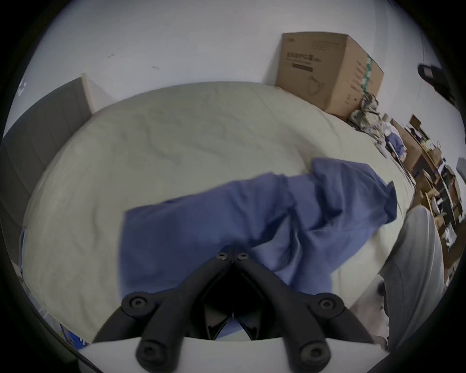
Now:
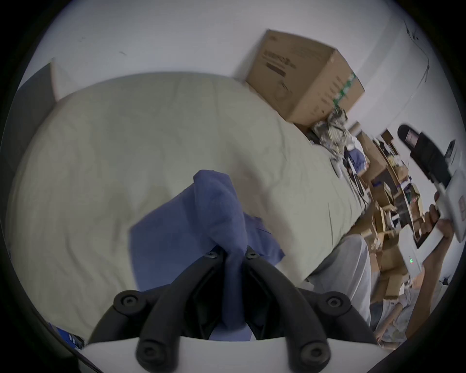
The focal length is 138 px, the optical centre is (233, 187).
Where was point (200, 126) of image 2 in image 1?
[263, 109]
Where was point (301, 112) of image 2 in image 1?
[336, 102]
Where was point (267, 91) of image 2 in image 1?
[300, 90]
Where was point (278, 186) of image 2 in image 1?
[349, 155]
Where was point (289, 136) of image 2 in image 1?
[338, 120]
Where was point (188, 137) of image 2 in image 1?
[256, 115]
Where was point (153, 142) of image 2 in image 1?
[222, 118]
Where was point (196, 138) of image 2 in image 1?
[264, 116]
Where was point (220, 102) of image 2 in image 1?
[270, 95]
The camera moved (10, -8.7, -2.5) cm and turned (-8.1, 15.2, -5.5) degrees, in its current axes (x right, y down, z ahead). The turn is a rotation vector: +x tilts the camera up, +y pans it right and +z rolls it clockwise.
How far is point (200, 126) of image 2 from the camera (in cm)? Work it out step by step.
In image 1: (263, 109)
Lens distortion: too large to triangulate
Estimated depth ≈ 32.3 cm
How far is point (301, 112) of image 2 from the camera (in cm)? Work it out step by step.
In image 1: (336, 102)
Lens distortion: too large to triangulate
Estimated depth ≈ 62.9 cm
